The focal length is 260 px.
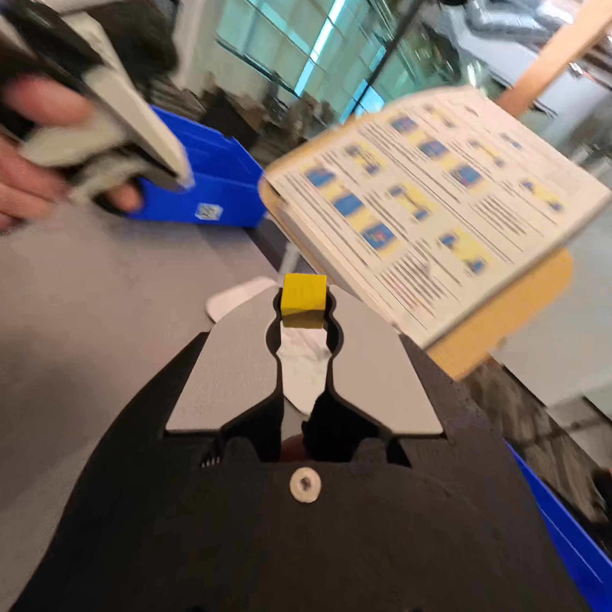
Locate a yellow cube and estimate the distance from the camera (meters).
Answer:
(303,296), 0.118 meters

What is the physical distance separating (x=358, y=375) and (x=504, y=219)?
0.333 meters

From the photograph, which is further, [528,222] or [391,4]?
[391,4]

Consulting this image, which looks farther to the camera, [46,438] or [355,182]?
[355,182]

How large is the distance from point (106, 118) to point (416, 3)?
6.437 feet

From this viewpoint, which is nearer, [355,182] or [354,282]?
[354,282]

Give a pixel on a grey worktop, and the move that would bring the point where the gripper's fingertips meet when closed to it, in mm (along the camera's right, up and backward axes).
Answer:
[83,298], offset (-247, 0, -140)

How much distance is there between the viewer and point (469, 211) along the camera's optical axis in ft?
1.003

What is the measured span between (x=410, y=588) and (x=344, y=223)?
0.307 metres

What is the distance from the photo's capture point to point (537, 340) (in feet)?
11.799

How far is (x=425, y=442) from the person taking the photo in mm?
61

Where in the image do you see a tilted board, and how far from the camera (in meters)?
(496, 317), 0.268 meters

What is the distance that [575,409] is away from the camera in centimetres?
368.4

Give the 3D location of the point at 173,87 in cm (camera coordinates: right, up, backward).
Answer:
(-198.7, 327.1, -384.4)

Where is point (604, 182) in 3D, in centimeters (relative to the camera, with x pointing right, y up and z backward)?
(343.9, 142.3, -295.8)

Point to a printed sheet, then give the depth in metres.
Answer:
(430,198), 0.314 metres

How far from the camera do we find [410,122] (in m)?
0.356

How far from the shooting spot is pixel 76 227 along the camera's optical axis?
0.338 m

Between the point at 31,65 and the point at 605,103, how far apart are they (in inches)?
170.40

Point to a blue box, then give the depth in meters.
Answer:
(215, 178), 0.416 meters

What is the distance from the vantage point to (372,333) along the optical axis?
0.095 meters

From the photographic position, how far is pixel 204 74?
164.18 inches
